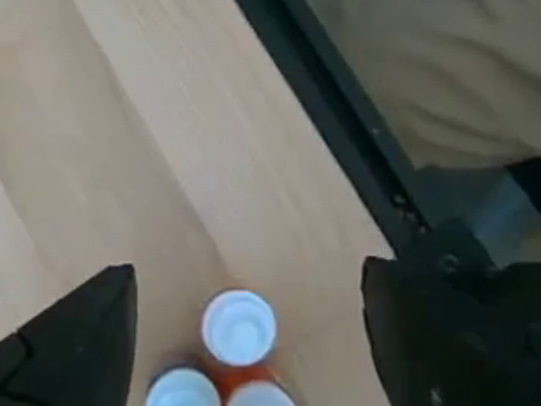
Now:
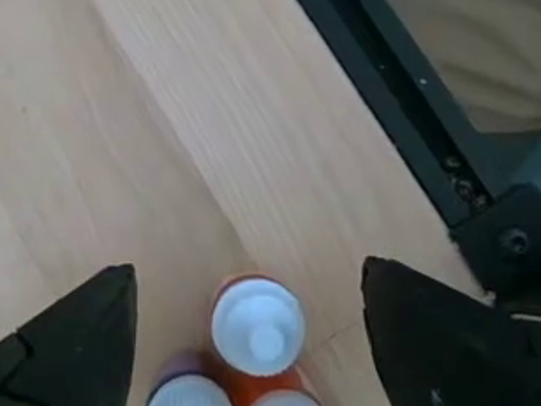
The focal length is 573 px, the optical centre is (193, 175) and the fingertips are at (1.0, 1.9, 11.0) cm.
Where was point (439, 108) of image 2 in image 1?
[388, 154]
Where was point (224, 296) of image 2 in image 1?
[211, 303]
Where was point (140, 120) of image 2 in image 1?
[141, 157]
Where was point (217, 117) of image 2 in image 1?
[206, 155]
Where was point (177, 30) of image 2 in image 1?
[173, 81]
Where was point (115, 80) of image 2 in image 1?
[121, 122]
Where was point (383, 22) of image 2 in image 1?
[343, 81]
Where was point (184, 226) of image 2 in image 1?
[177, 246]
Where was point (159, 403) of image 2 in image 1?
[158, 389]
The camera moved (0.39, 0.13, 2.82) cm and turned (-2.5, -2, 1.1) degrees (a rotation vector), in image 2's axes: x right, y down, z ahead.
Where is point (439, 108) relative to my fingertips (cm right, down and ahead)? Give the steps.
Same point in image 1: (388, 154)
Lens distortion: small
Without the rotation = (388, 154) rotated by (2.5, 2, -1.1) degrees = (410, 124)
Parallax in x = 410 − 439 = -29 px
Pixels from centre = 410 − 193 = 217 px
Depth = (focal length × move right − pixels from centre × move ahead) ÷ parallax = (573 × 0.39 − 217 × 2.82) ÷ (-29) = (223.47 − 611.94) ÷ (-29) = -388.47 ÷ (-29) = 13.4 cm
Right of the camera = (x − centre x) × depth ÷ focal length = (439 − 193) × 13.4 ÷ 573 = 5.8 cm
Down from the camera = (y − centre y) × depth ÷ focal length = (108 − 175) × 13.4 ÷ 573 = -1.6 cm
From the fingertips = (right, down, depth) − fingertips = (5.8, -1.6, 13.4) − (1.0, 1.9, 11.0) = (4.8, -3.5, 2.4) cm
Between the fingers? no
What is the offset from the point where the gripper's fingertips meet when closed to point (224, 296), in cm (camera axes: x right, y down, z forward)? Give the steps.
Same point in image 1: (211, 303)
Lens distortion: small
Without the rotation = (211, 303) rotated by (2.5, 2, -1.1) degrees = (233, 277)
Parallax in y = 277 − 296 = -19 px
Pixels from centre = 277 − 175 = 102 px
Depth = (focal length × move down − pixels from centre × move ahead) ÷ parallax = (573 × 0.13 − 102 × 2.82) ÷ (-19) = (74.49 − 287.64) ÷ (-19) = -213.15 ÷ (-19) = 11.2 cm
Right of the camera = (x − centre x) × depth ÷ focal length = (224 − 193) × 11.2 ÷ 573 = 0.6 cm
Down from the camera = (y − centre y) × depth ÷ focal length = (296 − 175) × 11.2 ÷ 573 = 2.4 cm
From the fingertips = (right, down, depth) − fingertips = (0.6, 2.4, 11.2) − (1.0, 1.9, 11.0) = (-0.4, 0.5, 0.2) cm
Between the fingers? yes
